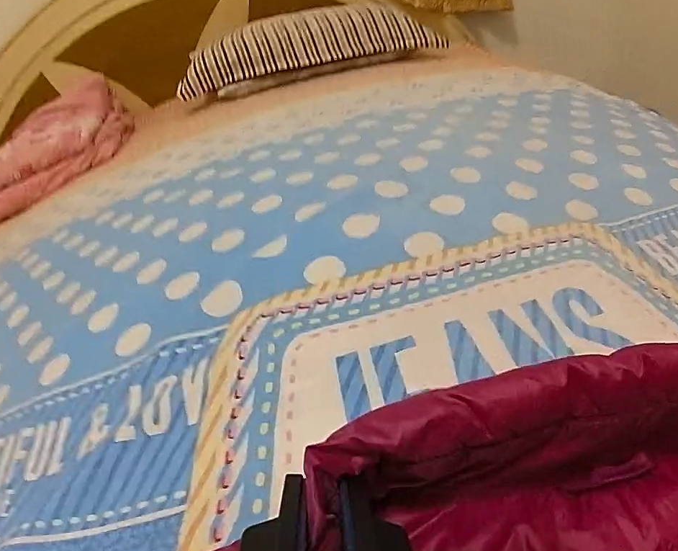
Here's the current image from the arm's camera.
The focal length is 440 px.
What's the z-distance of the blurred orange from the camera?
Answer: I don't see any blurred orange in this image.
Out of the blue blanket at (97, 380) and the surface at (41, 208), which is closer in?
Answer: The blue blanket at (97, 380).
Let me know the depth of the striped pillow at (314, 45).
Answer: About 36.9 inches.
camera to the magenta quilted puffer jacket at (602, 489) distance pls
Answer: About 4.9 inches.
